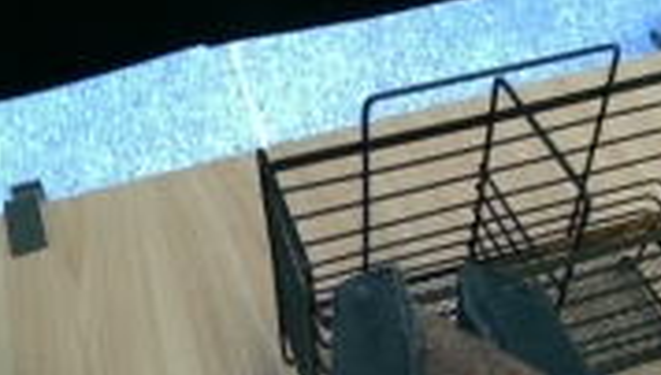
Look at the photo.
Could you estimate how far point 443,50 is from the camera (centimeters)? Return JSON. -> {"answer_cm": 163.8}
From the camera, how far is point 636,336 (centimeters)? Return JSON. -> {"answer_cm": 40.1}
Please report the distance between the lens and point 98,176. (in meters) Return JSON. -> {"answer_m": 1.430}
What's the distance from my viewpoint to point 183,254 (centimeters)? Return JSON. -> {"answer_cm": 46.0}
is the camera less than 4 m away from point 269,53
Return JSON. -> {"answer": true}
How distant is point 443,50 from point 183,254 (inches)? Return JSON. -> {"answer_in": 49.4}
